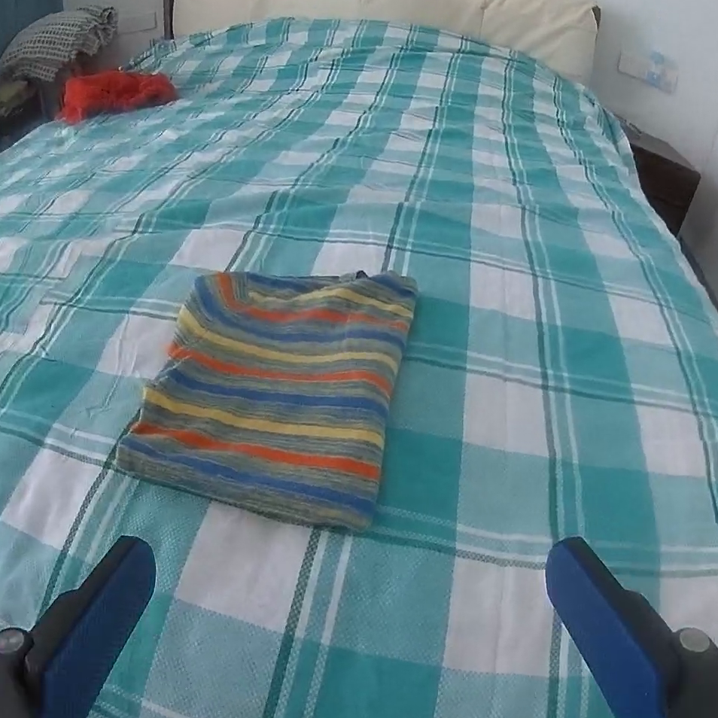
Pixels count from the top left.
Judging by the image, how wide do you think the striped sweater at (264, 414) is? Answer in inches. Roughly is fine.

Looks like 7 inches.

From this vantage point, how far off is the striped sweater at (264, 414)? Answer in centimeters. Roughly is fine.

Around 36 centimeters.

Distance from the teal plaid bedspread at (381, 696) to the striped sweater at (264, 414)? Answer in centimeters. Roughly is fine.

~22 centimeters

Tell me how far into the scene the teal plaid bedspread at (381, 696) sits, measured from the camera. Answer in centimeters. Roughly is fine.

That's 24 centimeters.

